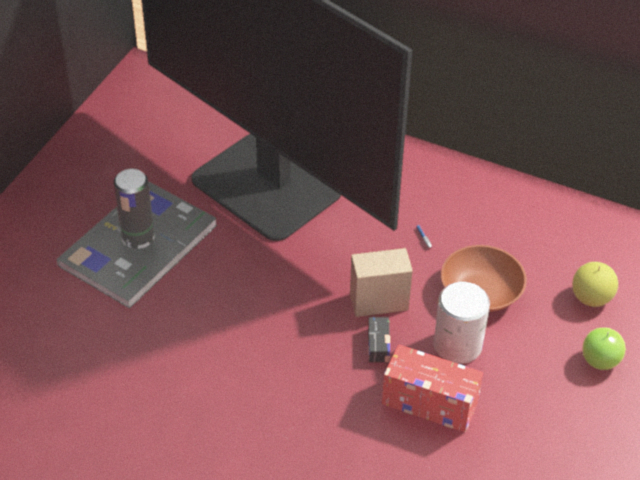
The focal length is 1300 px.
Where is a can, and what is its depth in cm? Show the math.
Location: (134, 208)
Endpoints: (118, 211), (150, 206)
Size in pixels = √((150 - 118)² + (211 - 206)²) = 32 px
Real size ≈ 5.1 cm
Distance from the camera = focal length · real size / size in pixels = 1300 · 5.1 / 32 = 207.2 cm
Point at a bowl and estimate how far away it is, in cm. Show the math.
Location: (487, 273)
Endpoints: (450, 255), (520, 294)
Size in pixels = √((520 - 450)² + (294 - 255)²) = 80 px
Real size ≈ 12.7 cm
Distance from the camera = focal length · real size / size in pixels = 1300 · 12.7 / 80 = 206.4 cm
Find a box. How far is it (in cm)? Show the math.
Location: (431, 388)
Endpoints: (385, 372), (476, 403)
Size in pixels = √((476 - 385)² + (403 - 372)²) = 96 px
Real size ≈ 13.5 cm
Distance from the camera = focal length · real size / size in pixels = 1300 · 13.5 / 96 = 182.8 cm
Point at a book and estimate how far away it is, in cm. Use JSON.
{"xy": [142, 265], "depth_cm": 206.3}
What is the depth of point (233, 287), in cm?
205.8
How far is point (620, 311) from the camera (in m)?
2.035
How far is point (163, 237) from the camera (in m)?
2.105
